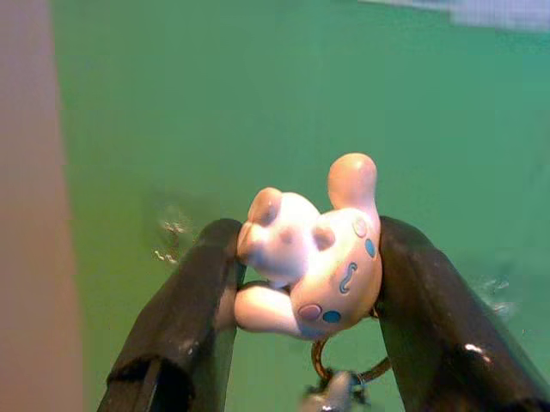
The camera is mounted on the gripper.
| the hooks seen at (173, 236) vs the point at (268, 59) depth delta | 6 centimetres. |
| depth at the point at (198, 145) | 22 centimetres. |
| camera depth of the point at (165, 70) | 21 centimetres. |
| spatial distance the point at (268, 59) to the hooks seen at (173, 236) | 14 centimetres. |
